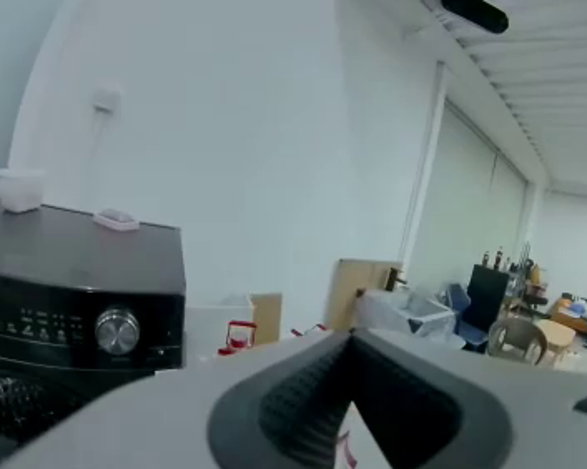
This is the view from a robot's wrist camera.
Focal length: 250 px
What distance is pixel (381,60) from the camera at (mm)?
Roughly 1292 mm.

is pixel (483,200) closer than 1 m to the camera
No

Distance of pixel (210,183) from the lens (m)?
1.116 m from the camera.

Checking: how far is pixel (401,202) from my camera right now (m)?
Estimated at 1.654 m.

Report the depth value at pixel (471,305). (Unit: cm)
It's about 208.9 cm away.

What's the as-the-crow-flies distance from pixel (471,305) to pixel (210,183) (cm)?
About 254.5 cm apart.

